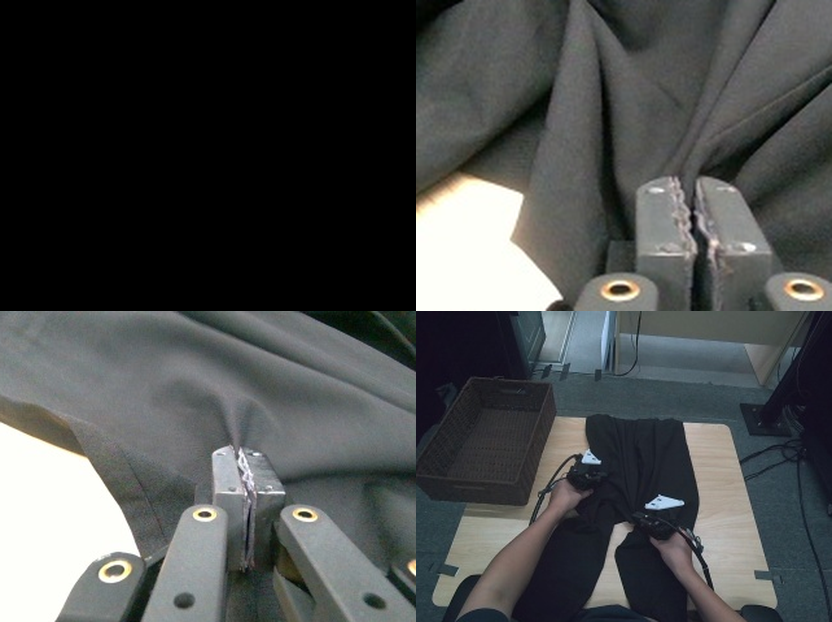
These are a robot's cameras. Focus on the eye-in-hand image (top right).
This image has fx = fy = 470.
From the lens, the spot at pixel 696,4 is about seven inches away.
From the lens, the spot at pixel 455,44 is about eight inches away.
From the lens, the spot at pixel 722,178 is about six inches away.
